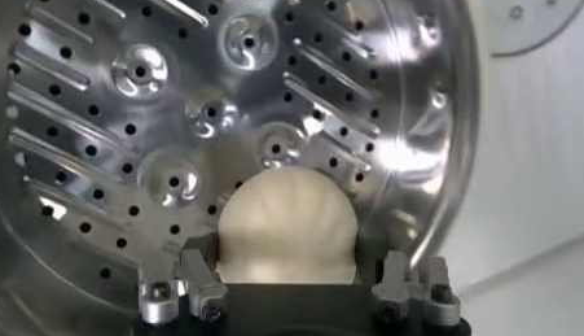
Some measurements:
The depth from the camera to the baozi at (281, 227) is 220 mm.
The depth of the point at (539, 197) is 572 mm.
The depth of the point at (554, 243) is 597 mm.
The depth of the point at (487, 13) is 484 mm.
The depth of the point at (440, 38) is 259 mm.
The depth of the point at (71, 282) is 262 mm.
